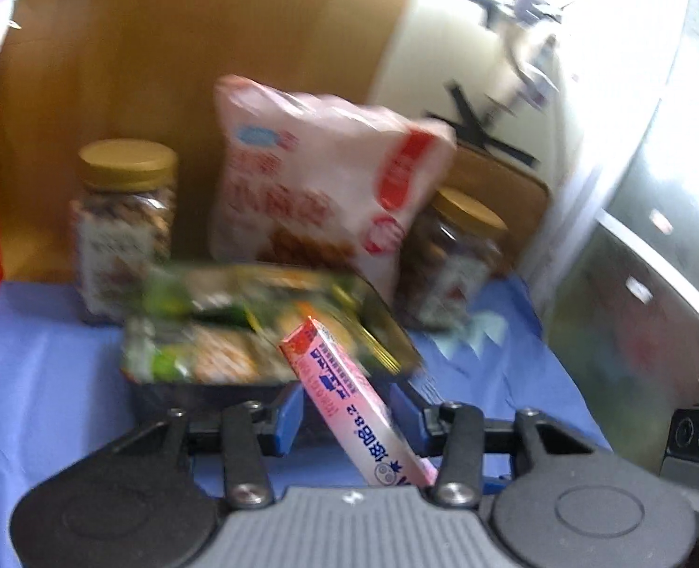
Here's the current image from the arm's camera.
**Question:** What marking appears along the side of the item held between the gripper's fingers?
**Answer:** Dark blue lettering and a small cartoon figure.

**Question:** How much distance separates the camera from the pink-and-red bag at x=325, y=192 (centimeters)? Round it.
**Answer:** 30 cm

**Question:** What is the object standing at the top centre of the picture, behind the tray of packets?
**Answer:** A large plastic snack bag.

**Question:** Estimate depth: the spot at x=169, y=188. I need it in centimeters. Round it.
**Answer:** 26 cm

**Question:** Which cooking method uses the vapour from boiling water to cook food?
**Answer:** Steaming.

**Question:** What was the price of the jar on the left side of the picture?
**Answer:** The price cannot be determined from the photo.

